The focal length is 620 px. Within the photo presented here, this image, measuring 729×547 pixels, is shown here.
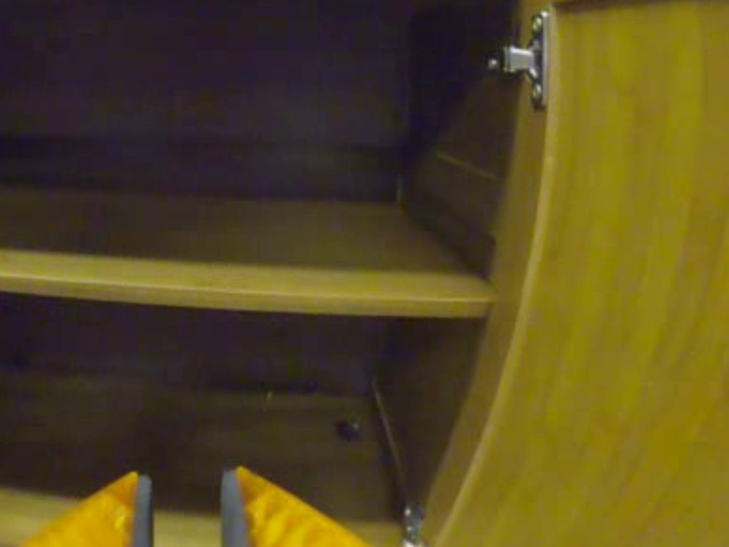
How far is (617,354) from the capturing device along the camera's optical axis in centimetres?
24.5

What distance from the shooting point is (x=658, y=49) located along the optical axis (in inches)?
7.98

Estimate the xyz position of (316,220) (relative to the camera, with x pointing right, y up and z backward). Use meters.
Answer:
(-0.040, 0.050, -0.506)

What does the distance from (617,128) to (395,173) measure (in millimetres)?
371

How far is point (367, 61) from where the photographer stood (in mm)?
557

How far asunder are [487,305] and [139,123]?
390mm

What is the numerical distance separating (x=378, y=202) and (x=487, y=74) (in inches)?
9.59

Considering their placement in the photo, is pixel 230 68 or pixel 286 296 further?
pixel 230 68

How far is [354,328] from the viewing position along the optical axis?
0.713m

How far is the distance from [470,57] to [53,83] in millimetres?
405

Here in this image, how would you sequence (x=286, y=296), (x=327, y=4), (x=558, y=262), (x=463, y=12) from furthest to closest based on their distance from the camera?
1. (x=327, y=4)
2. (x=463, y=12)
3. (x=286, y=296)
4. (x=558, y=262)

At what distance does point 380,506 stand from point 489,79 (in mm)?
427

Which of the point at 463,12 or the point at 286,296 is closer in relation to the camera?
the point at 286,296

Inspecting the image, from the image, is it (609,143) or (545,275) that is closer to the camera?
(609,143)

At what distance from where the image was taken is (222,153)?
0.566 meters

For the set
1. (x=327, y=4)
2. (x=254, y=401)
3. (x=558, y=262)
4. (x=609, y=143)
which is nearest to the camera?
(x=609, y=143)

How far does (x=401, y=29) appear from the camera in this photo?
550mm

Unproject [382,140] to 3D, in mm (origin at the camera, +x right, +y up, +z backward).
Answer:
(22, 147, -586)

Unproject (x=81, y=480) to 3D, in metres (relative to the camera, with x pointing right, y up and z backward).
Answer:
(-0.244, -0.224, -0.481)

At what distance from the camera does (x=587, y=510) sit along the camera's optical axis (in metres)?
0.246

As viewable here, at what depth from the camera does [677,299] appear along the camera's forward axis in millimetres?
206

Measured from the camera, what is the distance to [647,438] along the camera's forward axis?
8.43 inches

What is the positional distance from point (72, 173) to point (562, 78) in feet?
1.573
